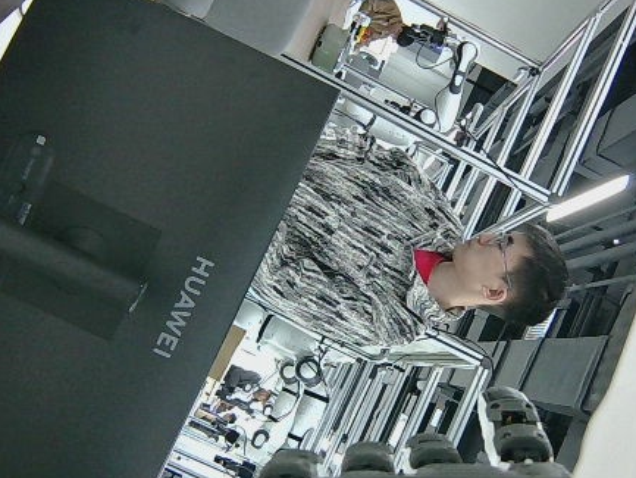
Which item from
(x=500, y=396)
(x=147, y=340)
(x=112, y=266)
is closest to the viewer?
(x=500, y=396)

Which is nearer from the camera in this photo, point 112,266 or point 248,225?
point 112,266

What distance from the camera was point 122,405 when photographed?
692 millimetres

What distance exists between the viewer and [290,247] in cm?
176.7

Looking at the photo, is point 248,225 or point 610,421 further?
point 248,225

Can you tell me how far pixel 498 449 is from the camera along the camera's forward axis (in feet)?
0.57

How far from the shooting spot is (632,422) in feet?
0.28

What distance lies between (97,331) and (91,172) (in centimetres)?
15.7

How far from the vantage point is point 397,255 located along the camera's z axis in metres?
1.74

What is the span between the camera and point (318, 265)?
1756 mm

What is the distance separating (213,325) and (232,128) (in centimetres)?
19.9

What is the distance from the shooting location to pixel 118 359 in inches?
27.20

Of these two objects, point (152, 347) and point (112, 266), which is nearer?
point (112, 266)

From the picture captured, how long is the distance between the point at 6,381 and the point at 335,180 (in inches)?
44.68

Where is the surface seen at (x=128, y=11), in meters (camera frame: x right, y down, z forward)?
(-0.188, -0.227, 0.715)

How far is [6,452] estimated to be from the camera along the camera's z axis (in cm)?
69.9

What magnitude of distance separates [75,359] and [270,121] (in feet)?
1.01

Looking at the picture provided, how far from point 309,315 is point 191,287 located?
1143 mm

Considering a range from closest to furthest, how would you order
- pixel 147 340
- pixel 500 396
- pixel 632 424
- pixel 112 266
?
pixel 632 424, pixel 500 396, pixel 112 266, pixel 147 340

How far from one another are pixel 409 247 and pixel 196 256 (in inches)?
43.71

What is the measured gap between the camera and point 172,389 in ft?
2.27

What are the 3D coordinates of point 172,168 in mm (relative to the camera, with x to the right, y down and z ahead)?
(-144, -69, 698)

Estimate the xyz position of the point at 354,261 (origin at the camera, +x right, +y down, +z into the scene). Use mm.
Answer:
(94, 57, 1742)
